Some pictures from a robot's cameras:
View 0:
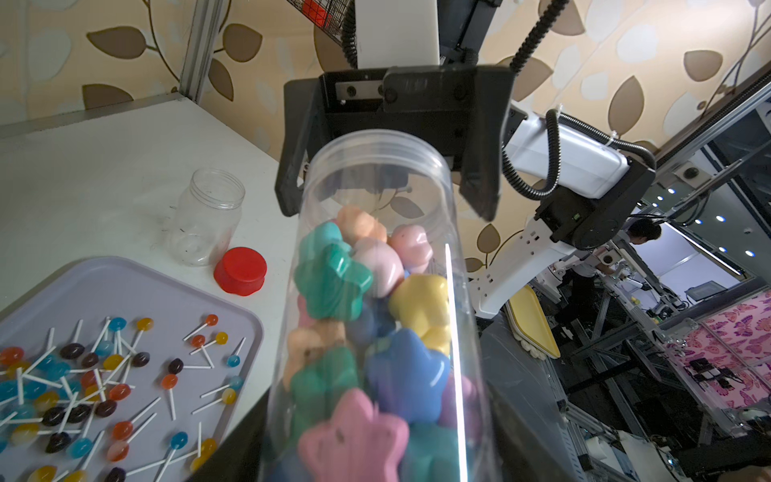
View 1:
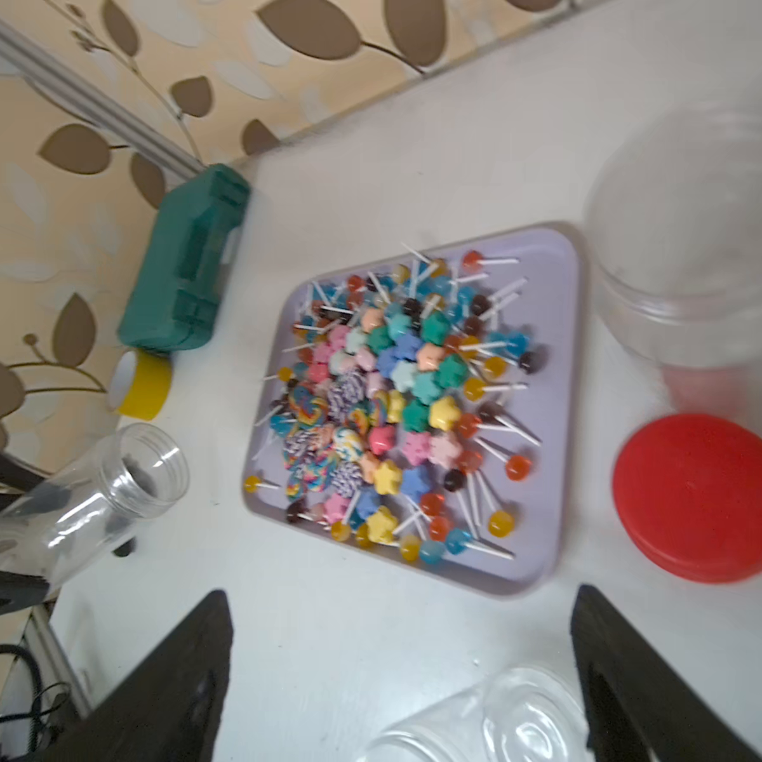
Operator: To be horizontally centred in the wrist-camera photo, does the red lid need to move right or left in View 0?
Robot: right
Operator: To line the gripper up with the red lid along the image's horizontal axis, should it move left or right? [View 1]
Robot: right
